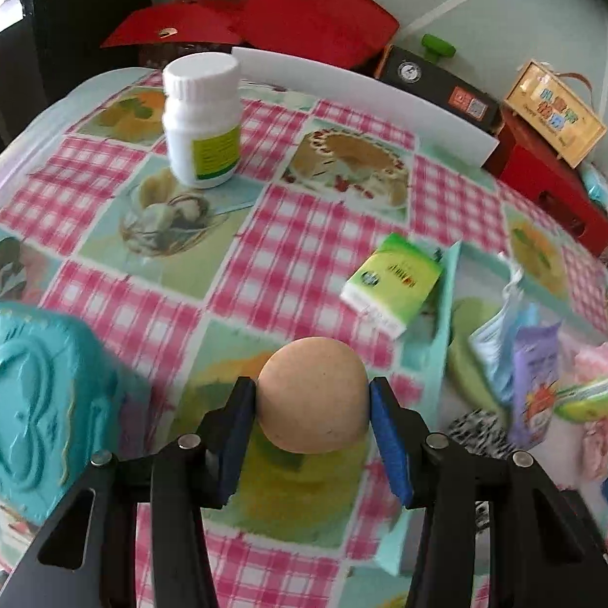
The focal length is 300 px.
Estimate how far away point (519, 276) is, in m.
0.203
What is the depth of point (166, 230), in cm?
19.5
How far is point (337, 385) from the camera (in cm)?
11.1
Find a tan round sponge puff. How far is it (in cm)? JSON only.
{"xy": [313, 395], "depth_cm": 10.8}
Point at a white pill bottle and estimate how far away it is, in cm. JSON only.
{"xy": [203, 118], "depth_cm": 15.6}
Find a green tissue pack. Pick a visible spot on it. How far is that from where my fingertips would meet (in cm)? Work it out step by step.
Where the fingertips would meet: pixel (308, 386), depth: about 13.1 cm
Green tissue pack: pixel (389, 282), depth: about 18.2 cm
Forward = object depth - fingertip depth = 18.2 - 13.1 = 5.1 cm
Right of the fingertips: about 5.0 cm
Down from the fingertips: about -5.1 cm
Straight-line distance = sqrt(forward^2 + right^2 + down^2) = sqrt(5.1^2 + 5.0^2 + (-5.1)^2) = 8.8 cm
